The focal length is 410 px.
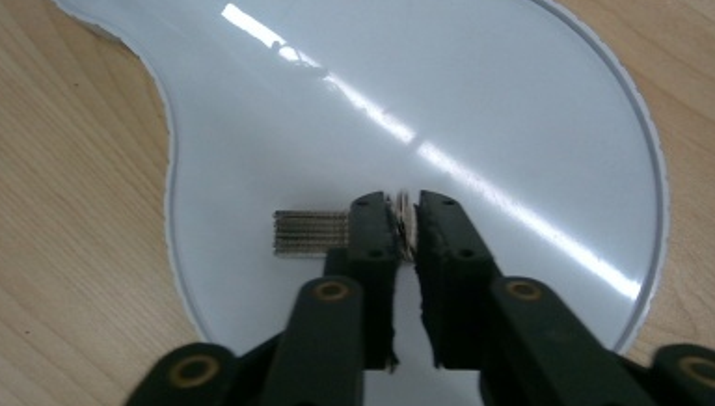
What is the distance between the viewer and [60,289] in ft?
0.539

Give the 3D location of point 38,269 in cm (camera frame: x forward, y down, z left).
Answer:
(16.5, 2.7, 12.9)

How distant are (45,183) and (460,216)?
0.167m

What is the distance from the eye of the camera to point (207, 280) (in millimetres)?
144

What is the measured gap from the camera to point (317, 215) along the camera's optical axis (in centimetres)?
13.8

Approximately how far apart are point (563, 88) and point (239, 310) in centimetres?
13.4

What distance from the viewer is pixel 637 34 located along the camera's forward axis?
0.461 ft

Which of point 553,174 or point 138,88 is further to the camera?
point 138,88

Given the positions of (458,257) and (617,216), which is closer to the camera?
(458,257)

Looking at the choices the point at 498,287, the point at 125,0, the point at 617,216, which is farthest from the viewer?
the point at 125,0

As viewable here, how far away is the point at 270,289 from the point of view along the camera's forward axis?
0.467 ft

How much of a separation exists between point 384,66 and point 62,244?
0.145m

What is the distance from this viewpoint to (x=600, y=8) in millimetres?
142

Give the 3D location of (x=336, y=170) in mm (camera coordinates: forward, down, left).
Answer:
(142, -11, 7)

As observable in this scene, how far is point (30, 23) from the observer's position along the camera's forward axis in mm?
168

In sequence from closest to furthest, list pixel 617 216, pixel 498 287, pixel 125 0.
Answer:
1. pixel 498 287
2. pixel 617 216
3. pixel 125 0

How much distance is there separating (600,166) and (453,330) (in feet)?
0.296

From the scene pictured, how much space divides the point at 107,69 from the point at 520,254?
173mm

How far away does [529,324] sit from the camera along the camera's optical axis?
2.40 inches

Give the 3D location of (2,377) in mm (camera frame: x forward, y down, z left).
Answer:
(166, 70, 143)

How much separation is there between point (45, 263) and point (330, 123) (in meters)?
0.129

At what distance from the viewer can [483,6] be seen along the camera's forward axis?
13.7 cm

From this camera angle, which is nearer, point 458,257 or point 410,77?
point 458,257
